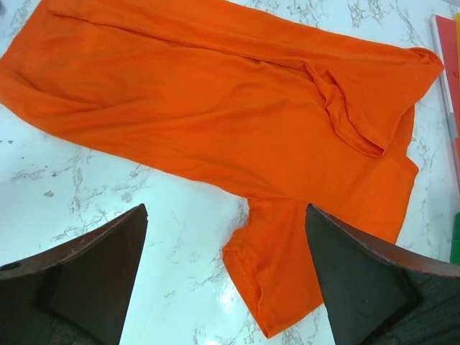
### Work out how far the gripper fingertips are from the orange cloth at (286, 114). In mm, please. A rough figure will do.
290

